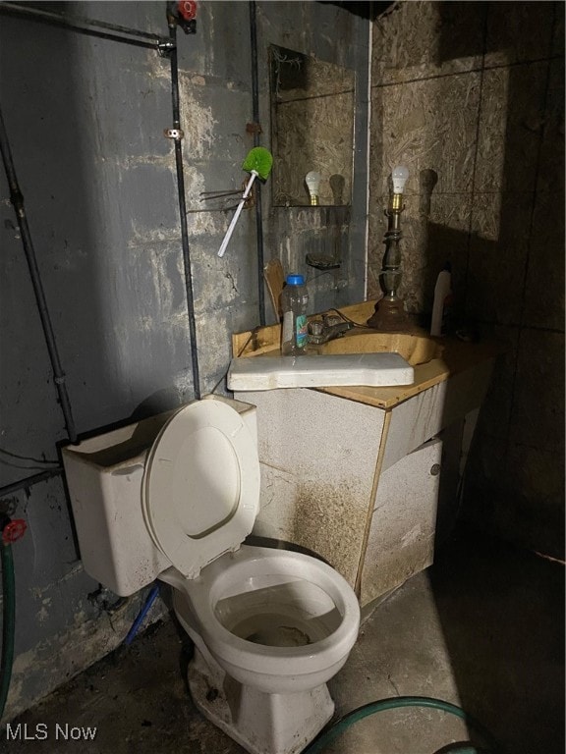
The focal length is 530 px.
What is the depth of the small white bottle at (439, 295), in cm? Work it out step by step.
Endpoints: (445, 263), (437, 337)
True size ≈ 26.4 cm
Size in pixels = √((445 - 437)² + (337 - 263)²) = 74 px
Distance = focal length · true size / size in pixels = 530 · 26.4 / 74 = 189.1 cm
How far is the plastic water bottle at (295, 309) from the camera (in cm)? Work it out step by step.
Endpoints: (294, 273), (294, 355)
True size ≈ 27.3 cm
Size in pixels = 355 - 273 = 82 px
Distance = focal length · true size / size in pixels = 530 · 27.3 / 82 = 176.5 cm
